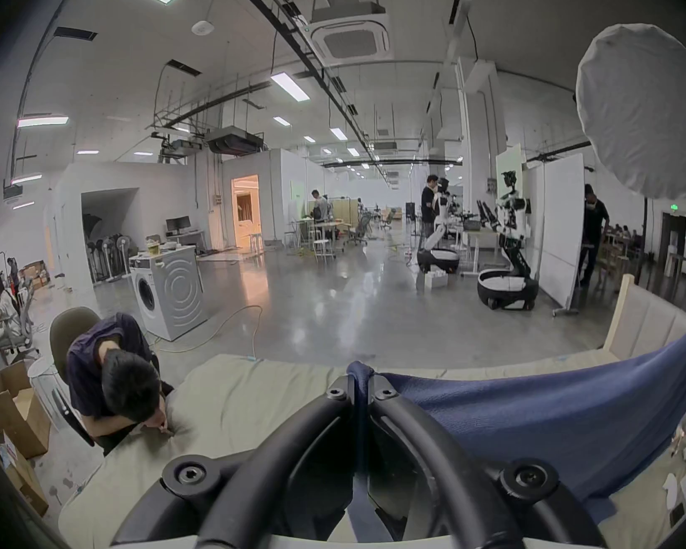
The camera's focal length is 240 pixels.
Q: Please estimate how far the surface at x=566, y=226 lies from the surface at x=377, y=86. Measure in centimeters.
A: ~606.2 cm
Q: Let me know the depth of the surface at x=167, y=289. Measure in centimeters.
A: ~189.1 cm
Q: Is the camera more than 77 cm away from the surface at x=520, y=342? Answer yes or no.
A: yes
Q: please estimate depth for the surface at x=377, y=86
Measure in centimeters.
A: ~528.9 cm
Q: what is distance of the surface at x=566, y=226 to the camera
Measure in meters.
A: ~1.871 m
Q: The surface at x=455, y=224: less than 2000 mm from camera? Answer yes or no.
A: no
